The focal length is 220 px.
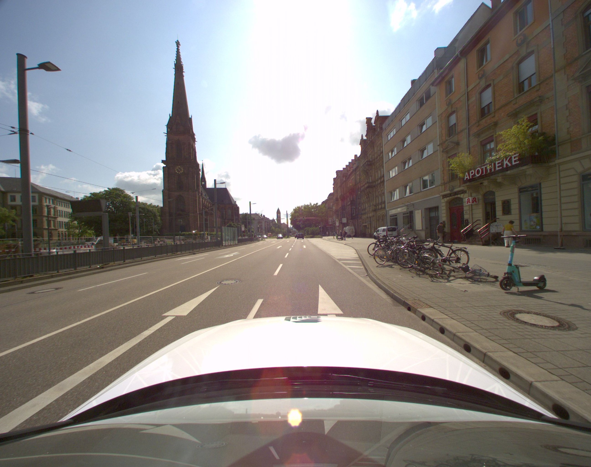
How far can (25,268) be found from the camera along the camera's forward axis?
8.48 meters

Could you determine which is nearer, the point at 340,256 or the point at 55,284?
the point at 55,284

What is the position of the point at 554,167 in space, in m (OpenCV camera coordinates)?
(13.66, -3.44, 11.87)

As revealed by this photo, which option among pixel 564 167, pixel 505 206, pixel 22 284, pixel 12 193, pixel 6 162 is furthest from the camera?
pixel 12 193

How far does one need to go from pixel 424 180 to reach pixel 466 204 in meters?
7.98

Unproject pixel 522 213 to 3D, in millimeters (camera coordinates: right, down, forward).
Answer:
(13805, -1139, 13681)

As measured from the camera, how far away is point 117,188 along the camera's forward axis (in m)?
75.7

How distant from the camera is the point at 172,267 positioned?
37.8 ft

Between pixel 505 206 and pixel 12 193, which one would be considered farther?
pixel 12 193

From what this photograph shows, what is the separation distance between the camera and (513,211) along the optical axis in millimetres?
14171

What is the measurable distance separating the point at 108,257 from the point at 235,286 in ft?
33.9

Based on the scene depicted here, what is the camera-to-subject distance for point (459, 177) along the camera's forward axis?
18.6 metres

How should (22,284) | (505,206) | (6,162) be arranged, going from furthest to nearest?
1. (505,206)
2. (6,162)
3. (22,284)

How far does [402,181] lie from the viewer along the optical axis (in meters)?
29.2

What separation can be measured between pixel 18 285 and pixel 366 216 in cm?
4439

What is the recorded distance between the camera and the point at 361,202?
4827 cm

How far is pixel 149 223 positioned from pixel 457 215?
284ft

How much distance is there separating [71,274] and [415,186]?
2971 cm

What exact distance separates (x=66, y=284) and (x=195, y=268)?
14.5 feet

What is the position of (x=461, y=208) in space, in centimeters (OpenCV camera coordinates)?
(1390, -202, 1897)

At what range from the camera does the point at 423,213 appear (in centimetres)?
2454

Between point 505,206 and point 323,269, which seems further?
point 505,206

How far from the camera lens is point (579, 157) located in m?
10.6
